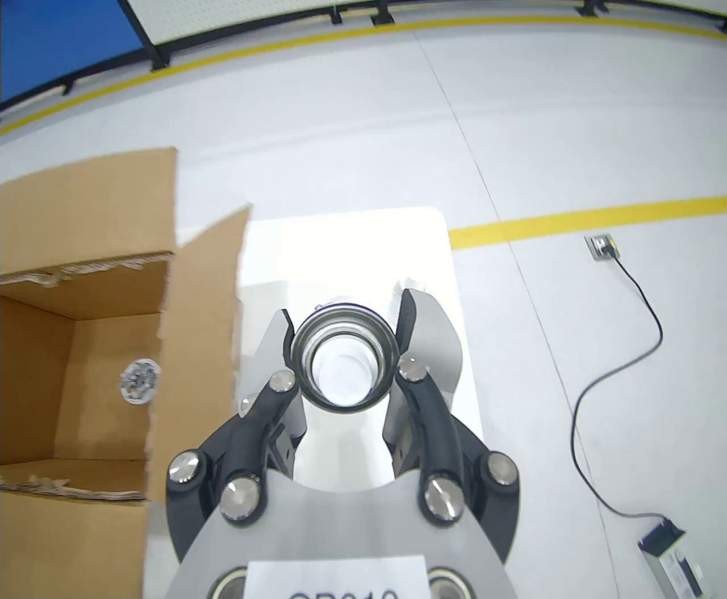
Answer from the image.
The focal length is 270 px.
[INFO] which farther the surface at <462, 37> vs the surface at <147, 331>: surface at <462, 37>
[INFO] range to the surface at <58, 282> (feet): 1
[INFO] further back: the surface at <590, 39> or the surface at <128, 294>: surface at <590, 39>
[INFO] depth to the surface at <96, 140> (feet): 5
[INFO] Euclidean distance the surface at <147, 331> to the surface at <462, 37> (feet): 7
